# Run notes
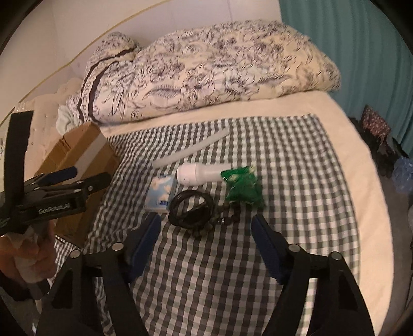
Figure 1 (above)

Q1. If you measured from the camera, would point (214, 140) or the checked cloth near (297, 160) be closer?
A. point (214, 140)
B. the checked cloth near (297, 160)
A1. B

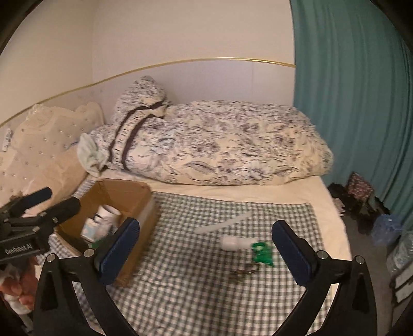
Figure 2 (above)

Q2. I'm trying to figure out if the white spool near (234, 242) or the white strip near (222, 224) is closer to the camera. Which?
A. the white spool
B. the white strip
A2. A

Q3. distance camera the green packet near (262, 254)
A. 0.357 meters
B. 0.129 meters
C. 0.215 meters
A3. A

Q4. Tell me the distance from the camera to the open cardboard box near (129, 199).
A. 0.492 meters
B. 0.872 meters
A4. A

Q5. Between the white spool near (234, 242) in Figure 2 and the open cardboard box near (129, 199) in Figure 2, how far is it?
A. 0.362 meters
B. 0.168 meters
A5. A

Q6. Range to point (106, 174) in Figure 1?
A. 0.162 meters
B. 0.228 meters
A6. A

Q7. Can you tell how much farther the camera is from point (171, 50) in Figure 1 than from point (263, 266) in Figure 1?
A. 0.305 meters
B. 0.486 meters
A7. A

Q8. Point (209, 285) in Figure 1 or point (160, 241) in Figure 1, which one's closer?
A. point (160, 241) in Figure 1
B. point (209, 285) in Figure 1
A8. B

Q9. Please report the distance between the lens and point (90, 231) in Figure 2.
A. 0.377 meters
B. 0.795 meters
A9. A

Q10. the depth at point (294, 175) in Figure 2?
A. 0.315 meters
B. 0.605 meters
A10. B

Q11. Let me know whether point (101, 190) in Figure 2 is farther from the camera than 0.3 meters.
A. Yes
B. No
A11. A

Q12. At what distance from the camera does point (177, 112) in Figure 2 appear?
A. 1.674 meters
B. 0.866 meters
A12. B

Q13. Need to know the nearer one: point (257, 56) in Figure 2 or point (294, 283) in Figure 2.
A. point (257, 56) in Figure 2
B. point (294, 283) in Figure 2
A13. B

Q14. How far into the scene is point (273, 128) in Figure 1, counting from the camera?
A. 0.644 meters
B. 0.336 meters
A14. B

